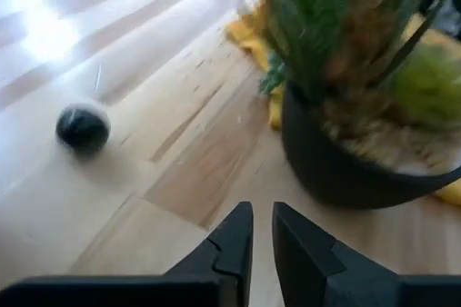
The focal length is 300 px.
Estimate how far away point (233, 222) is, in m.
0.086
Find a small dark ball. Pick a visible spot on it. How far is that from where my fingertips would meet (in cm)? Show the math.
Where the fingertips would meet: at (267, 217), depth ≈ 11.0 cm
Small dark ball: at (84, 127), depth ≈ 15.1 cm
Ahead = object depth − fingertip depth = 15.1 − 11.0 = 4.1 cm
Right of the fingertips ≈ -9.1 cm
Down from the fingertips ≈ -3.9 cm
Straight-line distance = √(ahead² + right² + down²) = √(4.1² + (-9.1)² + (-3.9)²) = 10.7 cm
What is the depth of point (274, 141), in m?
0.201
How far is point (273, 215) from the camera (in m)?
0.101
